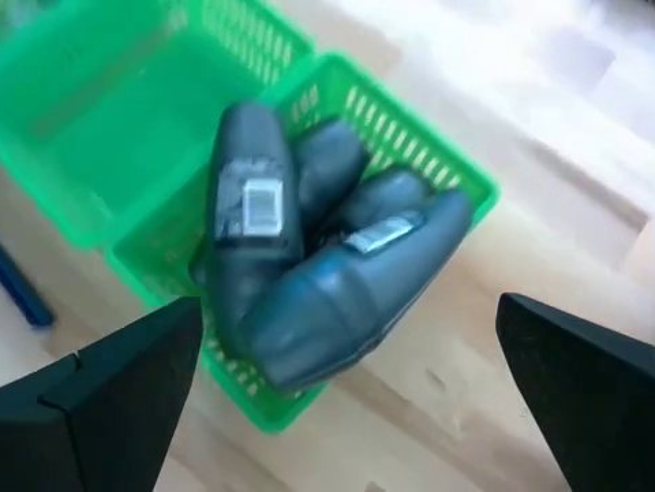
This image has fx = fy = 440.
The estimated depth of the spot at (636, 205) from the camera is 10.5 inches.
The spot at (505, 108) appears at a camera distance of 11.1 inches.
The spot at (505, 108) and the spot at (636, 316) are 5.7 inches apart.
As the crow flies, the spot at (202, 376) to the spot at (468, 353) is 5.7 inches.
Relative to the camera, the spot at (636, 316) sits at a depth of 9.9 inches.
